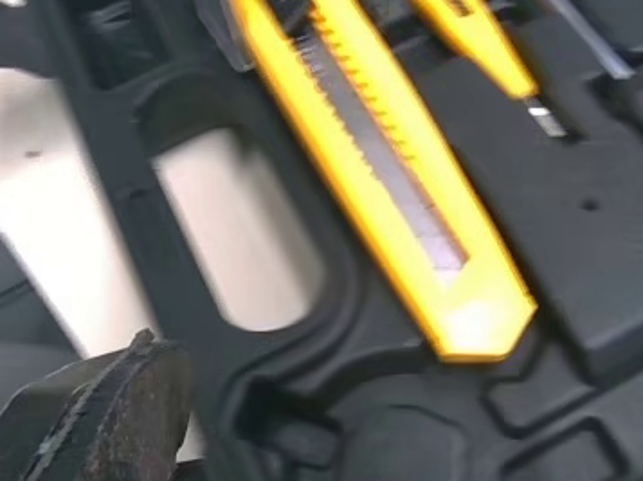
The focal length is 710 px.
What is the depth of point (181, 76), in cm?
19.0
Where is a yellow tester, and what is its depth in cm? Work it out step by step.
Location: (339, 83)
Endpoints: (324, 176), (430, 114)
Size in pixels = √((430 - 324)² + (176 - 114)²) = 123 px
Real size ≈ 3.1 cm
Depth = focal length · real size / size in pixels = 710 · 3.1 / 123 = 17.9 cm
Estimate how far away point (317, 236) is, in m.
0.165
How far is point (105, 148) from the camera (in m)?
0.178
